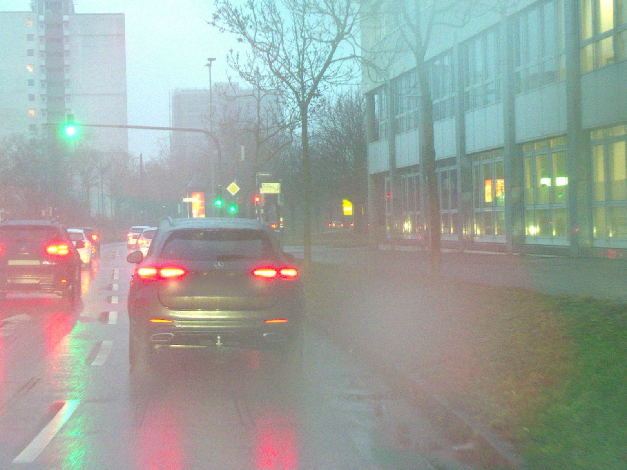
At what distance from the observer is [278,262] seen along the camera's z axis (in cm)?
1334

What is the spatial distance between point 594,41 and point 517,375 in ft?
71.0

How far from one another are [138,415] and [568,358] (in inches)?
163

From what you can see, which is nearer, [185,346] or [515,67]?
[185,346]

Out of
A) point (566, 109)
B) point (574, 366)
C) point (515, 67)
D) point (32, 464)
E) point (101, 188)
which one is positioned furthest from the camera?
point (515, 67)

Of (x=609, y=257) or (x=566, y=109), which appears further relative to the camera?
(x=566, y=109)

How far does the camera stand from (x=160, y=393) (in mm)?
13200

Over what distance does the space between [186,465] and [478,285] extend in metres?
9.17

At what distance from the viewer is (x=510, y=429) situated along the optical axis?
365 inches

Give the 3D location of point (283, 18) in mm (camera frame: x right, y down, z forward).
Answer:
(-711, -5057, 31504)

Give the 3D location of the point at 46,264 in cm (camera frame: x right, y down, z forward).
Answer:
(-498, 56, 2500)

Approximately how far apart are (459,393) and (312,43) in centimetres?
2107

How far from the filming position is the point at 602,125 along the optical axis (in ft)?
103

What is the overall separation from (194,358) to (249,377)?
57 cm

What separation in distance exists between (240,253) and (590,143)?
1990 cm

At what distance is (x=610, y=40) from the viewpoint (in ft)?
100

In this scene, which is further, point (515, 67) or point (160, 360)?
point (515, 67)

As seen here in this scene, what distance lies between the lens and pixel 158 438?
13.1 metres

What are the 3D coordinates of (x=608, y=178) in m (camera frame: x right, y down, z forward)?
(6.95, -1.32, 31.74)

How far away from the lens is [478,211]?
42492 mm

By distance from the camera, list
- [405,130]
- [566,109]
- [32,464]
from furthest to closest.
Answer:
1. [405,130]
2. [566,109]
3. [32,464]

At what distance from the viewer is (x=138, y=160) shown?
1305 centimetres

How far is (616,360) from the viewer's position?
11.5 meters
